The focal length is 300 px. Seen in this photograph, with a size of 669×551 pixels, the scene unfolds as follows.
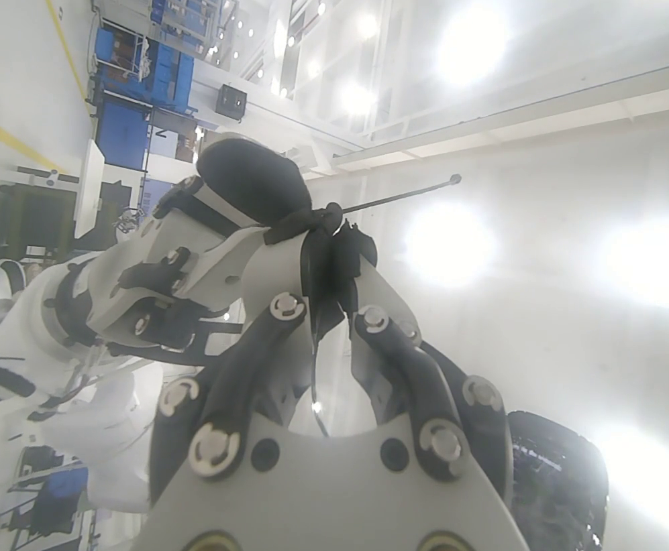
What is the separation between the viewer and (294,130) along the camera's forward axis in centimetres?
556.5

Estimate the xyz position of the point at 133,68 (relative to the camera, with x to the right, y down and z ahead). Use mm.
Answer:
(-3214, -3331, 4445)

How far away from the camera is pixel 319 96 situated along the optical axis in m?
5.47

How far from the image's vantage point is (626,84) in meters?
2.24

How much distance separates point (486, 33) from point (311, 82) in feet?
11.01

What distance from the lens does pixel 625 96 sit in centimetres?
225.3

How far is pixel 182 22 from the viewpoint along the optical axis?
4.24 metres

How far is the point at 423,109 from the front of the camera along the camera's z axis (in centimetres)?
404.9

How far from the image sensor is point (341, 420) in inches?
209.33

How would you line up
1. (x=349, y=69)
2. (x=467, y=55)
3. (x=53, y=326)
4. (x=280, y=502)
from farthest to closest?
(x=349, y=69) > (x=467, y=55) > (x=53, y=326) > (x=280, y=502)

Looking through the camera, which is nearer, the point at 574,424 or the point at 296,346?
the point at 296,346

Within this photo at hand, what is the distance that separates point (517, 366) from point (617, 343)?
2.864 ft

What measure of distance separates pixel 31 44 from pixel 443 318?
4.93 metres

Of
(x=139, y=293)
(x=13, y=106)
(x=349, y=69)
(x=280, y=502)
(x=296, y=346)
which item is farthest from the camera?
(x=349, y=69)

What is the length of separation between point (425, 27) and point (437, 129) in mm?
1617

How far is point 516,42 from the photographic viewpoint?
2.98 meters

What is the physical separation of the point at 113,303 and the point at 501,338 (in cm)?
371.0

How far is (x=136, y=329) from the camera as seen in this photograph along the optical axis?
0.16 meters

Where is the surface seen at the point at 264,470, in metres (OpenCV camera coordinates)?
(-0.014, 0.038, 0.065)

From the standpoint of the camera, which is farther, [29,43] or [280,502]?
[29,43]

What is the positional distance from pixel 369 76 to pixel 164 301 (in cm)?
576.5

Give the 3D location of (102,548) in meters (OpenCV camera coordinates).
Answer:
(-3.250, 3.774, 4.708)
